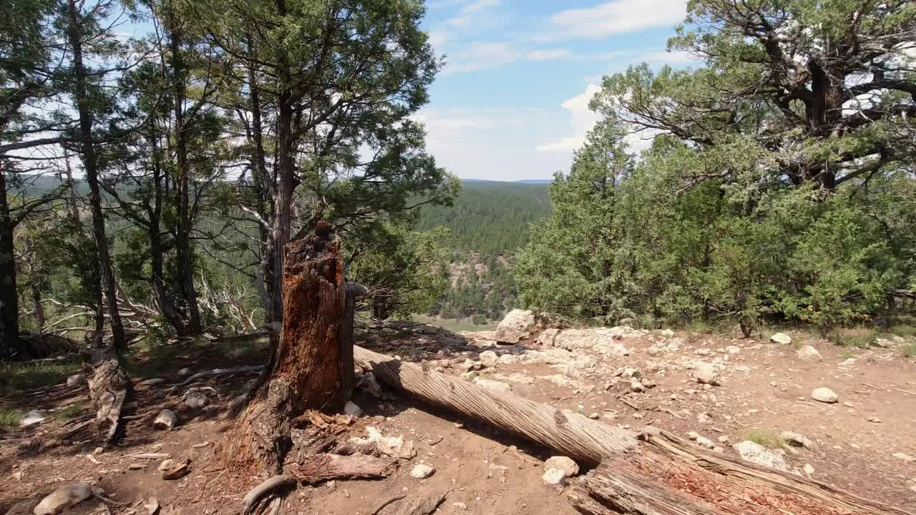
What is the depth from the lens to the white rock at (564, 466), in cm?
359.8
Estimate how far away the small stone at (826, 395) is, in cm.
474.6
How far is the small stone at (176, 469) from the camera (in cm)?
355.7
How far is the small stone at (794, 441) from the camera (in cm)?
394.7
